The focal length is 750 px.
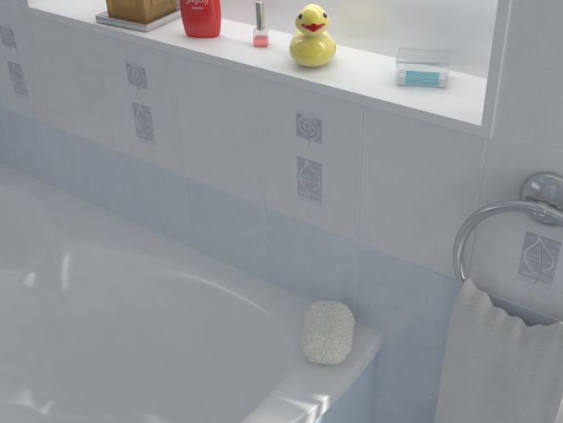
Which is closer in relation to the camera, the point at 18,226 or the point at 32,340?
the point at 32,340

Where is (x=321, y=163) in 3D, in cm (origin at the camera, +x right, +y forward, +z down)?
(8, 156, -10)

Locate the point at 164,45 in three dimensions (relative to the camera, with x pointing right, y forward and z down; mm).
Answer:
(-261, 1687, -371)

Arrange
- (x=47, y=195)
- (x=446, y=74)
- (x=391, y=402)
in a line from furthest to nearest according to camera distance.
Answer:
(x=47, y=195) → (x=391, y=402) → (x=446, y=74)

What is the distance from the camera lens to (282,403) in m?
1.51

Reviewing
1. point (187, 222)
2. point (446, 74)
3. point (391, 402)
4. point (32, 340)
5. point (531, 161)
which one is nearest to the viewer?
point (531, 161)

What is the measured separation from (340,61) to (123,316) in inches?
35.8

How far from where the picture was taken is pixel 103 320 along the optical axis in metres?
2.00

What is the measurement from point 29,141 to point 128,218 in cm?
42

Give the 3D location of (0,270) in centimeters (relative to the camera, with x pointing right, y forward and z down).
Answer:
(-78, 207, 16)

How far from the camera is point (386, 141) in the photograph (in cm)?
143

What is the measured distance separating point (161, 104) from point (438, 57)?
694 millimetres

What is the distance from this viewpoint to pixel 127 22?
1.76 m

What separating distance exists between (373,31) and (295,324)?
0.67m

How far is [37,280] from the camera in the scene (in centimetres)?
205

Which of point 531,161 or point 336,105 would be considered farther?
point 336,105

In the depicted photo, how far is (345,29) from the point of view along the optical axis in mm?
1610

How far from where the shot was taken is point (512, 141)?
4.16ft

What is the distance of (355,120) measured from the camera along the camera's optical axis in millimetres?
1455

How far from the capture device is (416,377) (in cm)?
167

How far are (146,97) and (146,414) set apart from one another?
0.85 meters

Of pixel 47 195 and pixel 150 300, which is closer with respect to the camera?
pixel 150 300

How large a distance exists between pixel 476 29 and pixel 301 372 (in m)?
0.77
